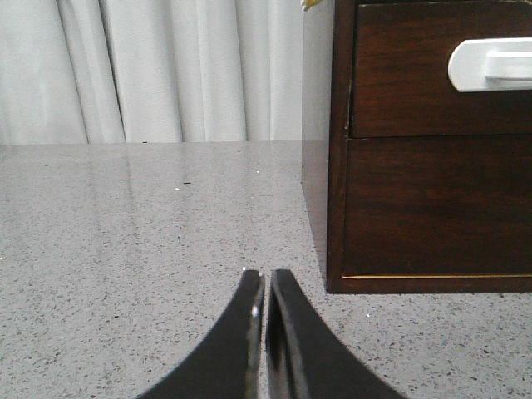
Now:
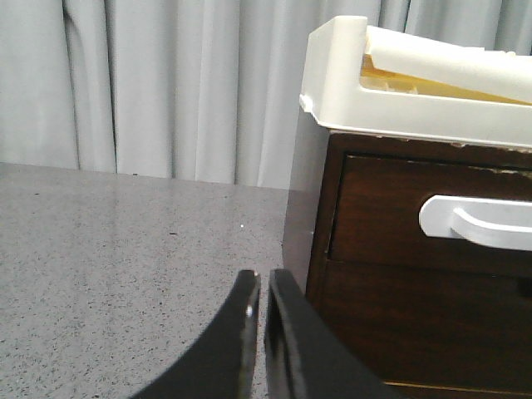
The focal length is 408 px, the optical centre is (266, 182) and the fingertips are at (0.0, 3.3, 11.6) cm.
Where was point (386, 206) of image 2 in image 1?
[409, 63]
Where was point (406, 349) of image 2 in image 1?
[447, 234]
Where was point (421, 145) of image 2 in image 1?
out of view
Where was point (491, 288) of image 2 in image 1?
out of view
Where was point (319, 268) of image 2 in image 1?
[341, 150]
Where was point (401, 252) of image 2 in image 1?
[431, 117]
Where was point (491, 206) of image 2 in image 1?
[530, 44]
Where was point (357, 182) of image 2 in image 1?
[373, 37]
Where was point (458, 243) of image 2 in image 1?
[496, 98]
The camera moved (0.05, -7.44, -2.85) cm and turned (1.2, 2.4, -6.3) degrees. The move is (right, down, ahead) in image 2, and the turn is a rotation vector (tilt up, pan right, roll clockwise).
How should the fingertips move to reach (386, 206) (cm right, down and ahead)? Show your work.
Match in image 1: (409, 63)
Lens distortion: small
Corrected for the turn = (409, 63) rotated by (-1.2, -2.4, 6.3) degrees = (401, 89)
Parallax in y = 89 − 206 = -117 px
Pixels from centre = 89 − 182 = -93 px
Depth = (focal length × move down − pixels from centre × move ahead) ÷ parallax = (408 × (-7.44) − (-93) × (-2.85)) ÷ (-117) = (-3035.52 − 265.05) ÷ (-117) = -3300.57 ÷ (-117) = 28.2 cm
Right of the camera = (x − centre x) × depth ÷ focal length = (386 − 266) × 28.2 ÷ 408 = 8.3 cm
Down from the camera = (y − centre y) × depth ÷ focal length = (206 − 182) × 28.2 ÷ 408 = 1.7 cm
From the fingertips = (right, down, depth) − fingertips = (8.3, 1.7, 28.2) − (0.0, 3.3, 11.6) = (8.3, -1.6, 16.6) cm
Between the fingers? no
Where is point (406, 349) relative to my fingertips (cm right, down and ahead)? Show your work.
Match in image 1: (447, 234)
Lens distortion: small
Corrected for the turn = (447, 234) rotated by (-1.2, -2.4, 6.3) degrees = (420, 260)
Parallax in y = 260 − 349 = -89 px
Pixels from centre = 260 − 182 = 78 px
Depth = (focal length × move down − pixels from centre × move ahead) ÷ parallax = (408 × (-7.44) − 78 × (-2.85)) ÷ (-89) = (-3035.52 − (-222.3)) ÷ (-89) = -2813.22 ÷ (-89) = 31.6 cm
Right of the camera ≈ 10.8 cm
Down from the camera ≈ 12.8 cm
From the fingertips = (right, down, depth) − fingertips = (10.8, 12.8, 31.6) − (0.0, 3.3, 11.6) = (10.8, 9.5, 20.0) cm
Between the fingers? no
